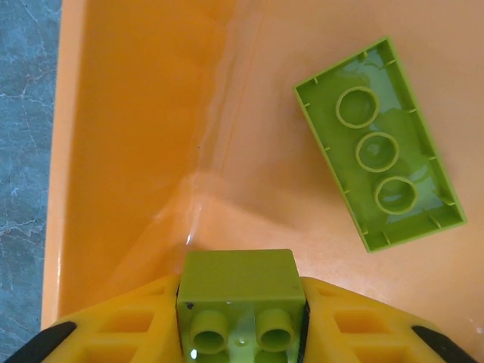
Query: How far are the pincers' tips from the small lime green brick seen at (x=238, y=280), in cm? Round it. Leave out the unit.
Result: 2
